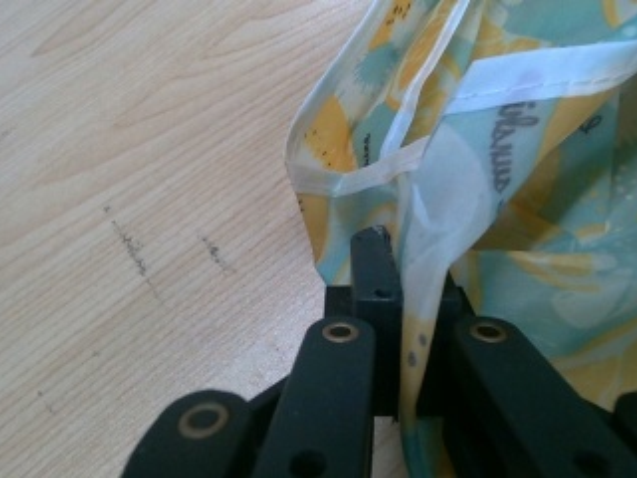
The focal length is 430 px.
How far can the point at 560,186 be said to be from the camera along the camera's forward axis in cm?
10.1

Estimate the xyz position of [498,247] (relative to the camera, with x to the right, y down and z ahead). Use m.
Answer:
(0.043, 0.002, 0.101)

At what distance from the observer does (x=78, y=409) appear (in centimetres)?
12.7

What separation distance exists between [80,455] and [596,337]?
0.443 ft

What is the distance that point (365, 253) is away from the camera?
0.296 feet

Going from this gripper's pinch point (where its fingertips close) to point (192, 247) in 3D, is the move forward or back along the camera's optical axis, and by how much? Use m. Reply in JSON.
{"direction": "forward", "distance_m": 0.023}

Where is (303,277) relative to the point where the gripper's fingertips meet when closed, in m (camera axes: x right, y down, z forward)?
(-0.021, 0.004, 0.011)

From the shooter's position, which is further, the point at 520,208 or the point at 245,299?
the point at 245,299

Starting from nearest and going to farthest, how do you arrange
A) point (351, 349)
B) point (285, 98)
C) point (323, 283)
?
point (351, 349)
point (323, 283)
point (285, 98)

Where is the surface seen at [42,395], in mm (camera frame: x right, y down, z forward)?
(-80, 46, 130)

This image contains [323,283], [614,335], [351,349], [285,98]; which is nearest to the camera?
[351,349]

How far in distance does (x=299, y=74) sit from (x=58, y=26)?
0.351 ft

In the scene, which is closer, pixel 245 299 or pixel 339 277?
pixel 339 277

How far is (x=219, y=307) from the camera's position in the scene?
12.8 cm

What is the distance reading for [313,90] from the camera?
5.29 inches

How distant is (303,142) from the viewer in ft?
0.405

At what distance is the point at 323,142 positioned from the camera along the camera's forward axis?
4.78 inches

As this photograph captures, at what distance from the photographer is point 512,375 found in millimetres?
60

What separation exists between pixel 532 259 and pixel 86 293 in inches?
5.06

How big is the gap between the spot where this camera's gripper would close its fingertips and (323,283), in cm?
1.7

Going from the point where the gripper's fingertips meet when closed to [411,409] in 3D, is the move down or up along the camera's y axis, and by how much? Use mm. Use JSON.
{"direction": "down", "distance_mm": 23}

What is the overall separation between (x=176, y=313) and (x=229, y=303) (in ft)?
0.055

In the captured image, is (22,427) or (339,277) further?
(22,427)

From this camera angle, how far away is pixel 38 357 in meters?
0.134

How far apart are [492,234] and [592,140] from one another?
0.113ft

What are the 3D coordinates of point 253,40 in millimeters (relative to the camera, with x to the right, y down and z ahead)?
(-23, -72, 158)

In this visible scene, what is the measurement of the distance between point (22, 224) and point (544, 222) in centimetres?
16.2
